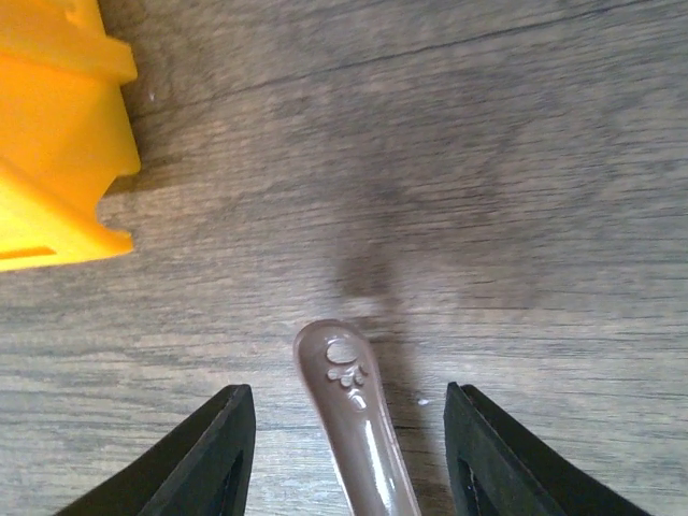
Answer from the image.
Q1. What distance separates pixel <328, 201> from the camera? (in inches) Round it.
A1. 5 inches

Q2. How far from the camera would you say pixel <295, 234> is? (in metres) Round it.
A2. 0.13 metres

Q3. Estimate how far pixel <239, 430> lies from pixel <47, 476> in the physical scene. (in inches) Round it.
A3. 6 inches

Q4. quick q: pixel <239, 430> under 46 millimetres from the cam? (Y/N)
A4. N

